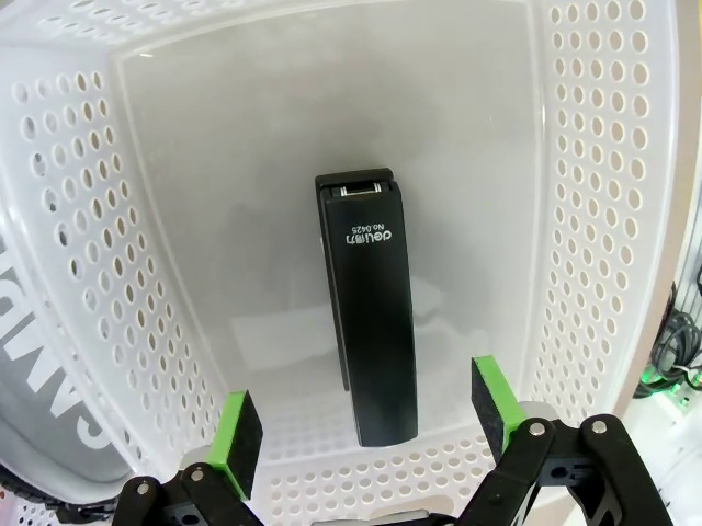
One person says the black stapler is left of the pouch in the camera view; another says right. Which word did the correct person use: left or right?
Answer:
Right
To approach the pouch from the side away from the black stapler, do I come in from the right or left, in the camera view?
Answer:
Left
